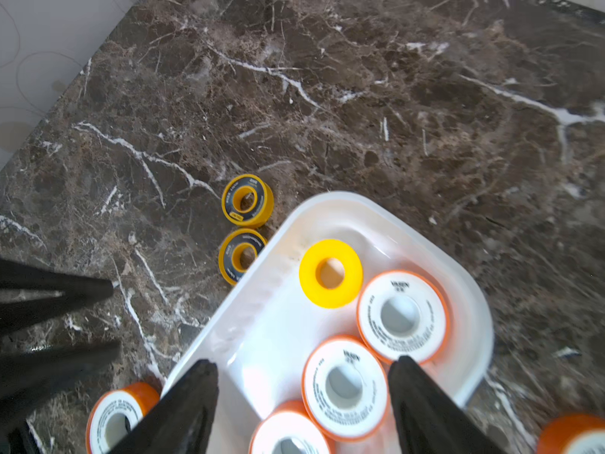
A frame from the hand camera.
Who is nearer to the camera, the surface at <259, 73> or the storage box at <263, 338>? the storage box at <263, 338>
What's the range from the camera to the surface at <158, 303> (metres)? around 0.298 m
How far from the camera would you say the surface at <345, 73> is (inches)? around 11.9 in
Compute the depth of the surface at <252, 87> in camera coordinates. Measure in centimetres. around 33.0 cm
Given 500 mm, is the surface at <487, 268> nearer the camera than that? yes
